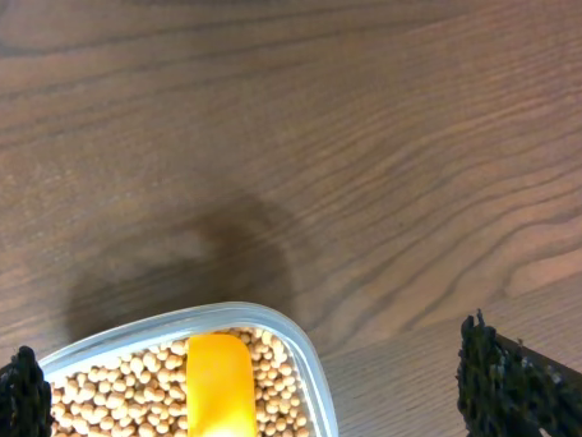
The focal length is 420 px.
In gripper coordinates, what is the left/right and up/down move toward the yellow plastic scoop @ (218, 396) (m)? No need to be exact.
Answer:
You'd move 0.01 m left and 0.08 m down.
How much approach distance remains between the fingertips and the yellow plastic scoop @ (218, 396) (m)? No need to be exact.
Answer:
I'd say 0.07 m.
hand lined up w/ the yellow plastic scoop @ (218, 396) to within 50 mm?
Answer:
Nope
